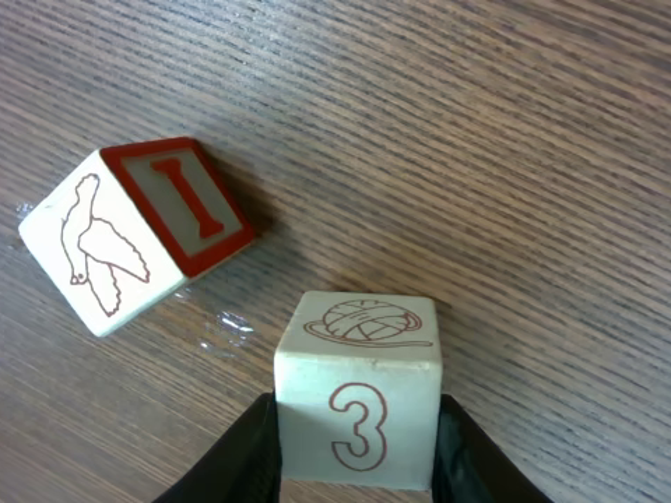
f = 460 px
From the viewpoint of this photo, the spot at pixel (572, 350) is 98 mm away.
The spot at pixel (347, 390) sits 81 mm from the camera.
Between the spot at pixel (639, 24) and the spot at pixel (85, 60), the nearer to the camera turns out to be the spot at pixel (639, 24).
